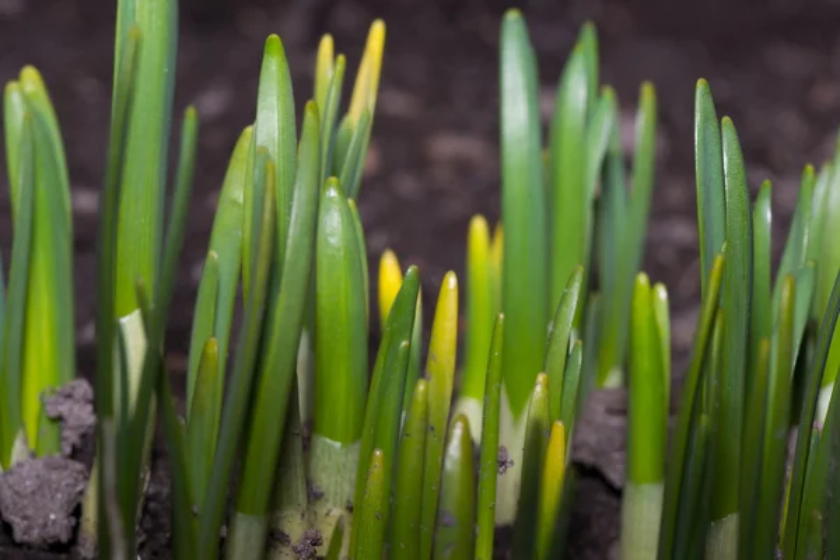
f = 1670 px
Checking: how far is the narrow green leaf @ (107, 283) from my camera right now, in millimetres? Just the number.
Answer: 307
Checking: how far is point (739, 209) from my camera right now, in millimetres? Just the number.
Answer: 317
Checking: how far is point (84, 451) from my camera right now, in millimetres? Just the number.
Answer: 387
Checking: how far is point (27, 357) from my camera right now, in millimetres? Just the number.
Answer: 376
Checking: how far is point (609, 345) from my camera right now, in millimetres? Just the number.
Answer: 428
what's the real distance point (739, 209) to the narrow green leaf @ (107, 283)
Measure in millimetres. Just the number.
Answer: 119
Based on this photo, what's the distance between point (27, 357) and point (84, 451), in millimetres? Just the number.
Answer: 27
